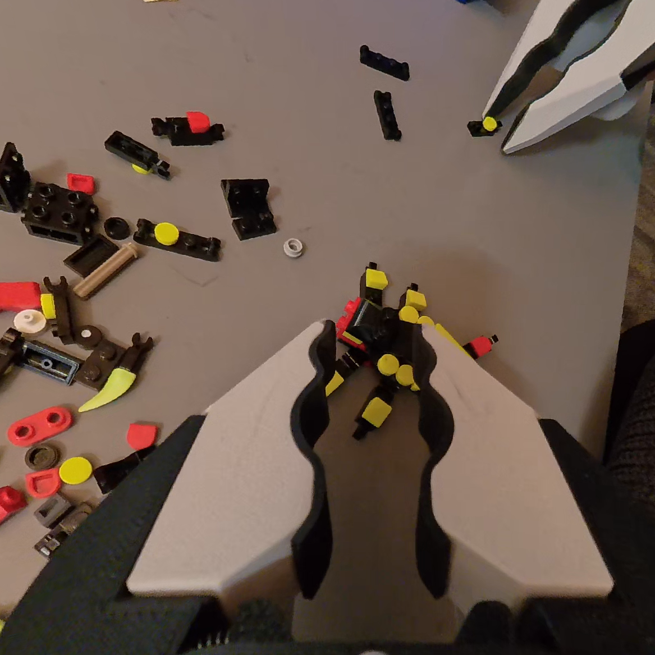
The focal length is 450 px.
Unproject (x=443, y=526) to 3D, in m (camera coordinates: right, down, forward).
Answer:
(0.019, 0.032, 0.067)

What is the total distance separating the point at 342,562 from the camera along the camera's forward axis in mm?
151

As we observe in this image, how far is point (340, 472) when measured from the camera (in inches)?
6.46

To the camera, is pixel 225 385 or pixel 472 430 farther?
pixel 225 385

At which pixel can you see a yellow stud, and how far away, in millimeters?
[488, 124], 264 millimeters

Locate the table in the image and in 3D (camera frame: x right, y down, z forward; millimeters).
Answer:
[308,9], at (-7, -165, 261)

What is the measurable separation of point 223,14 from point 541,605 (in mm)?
271

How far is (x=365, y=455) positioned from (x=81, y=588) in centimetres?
11.7

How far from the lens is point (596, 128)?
31.5 centimetres

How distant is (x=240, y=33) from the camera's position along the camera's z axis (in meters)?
0.24

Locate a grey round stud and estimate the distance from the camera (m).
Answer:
(292, 247), 0.197 m

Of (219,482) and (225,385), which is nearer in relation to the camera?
(219,482)

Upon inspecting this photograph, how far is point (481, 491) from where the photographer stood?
0.239ft

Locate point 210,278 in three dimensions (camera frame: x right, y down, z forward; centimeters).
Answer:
(-4.3, -1.7, 18.1)

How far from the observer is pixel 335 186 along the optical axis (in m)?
0.22

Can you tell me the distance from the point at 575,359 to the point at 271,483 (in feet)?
0.66

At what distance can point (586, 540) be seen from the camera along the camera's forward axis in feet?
0.20

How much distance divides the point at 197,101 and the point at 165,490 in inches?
7.25

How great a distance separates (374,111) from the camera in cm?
24.7
